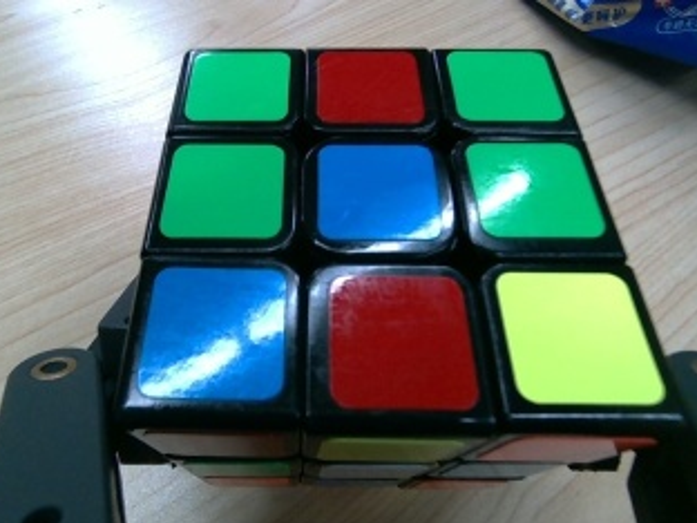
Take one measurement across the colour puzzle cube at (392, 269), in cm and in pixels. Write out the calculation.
True size ≈ 6.9 cm
Edge pixels: (141, 269), (628, 269)
Size in the image = 628 - 141 = 487 px
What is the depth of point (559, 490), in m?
0.111
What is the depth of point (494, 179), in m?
0.075
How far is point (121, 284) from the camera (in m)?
0.142
